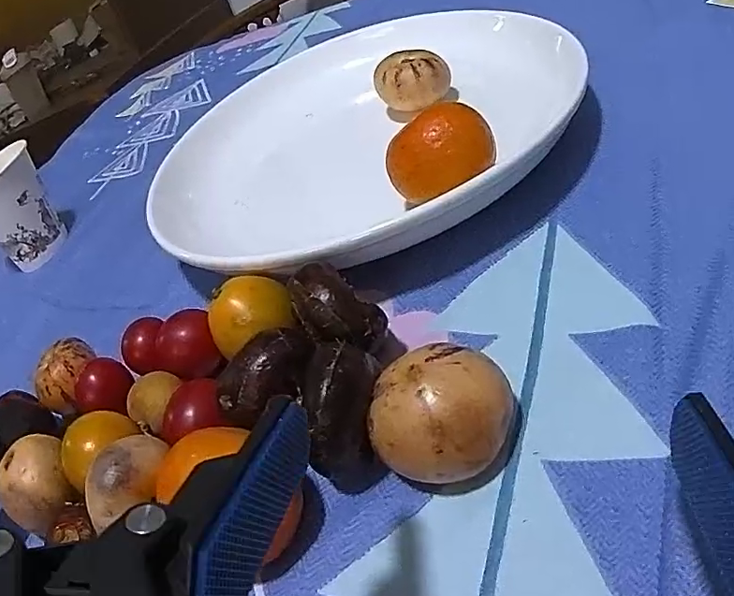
the spot at <346, 390> distance from lens (inches): 6.5
the spot at <376, 284> z-depth (inches): 9.6
excess range of the spot at <4, 247> relative to the spot at <166, 513> (inches): 12.1
the spot at <569, 83> z distance from camera (inches): 10.1
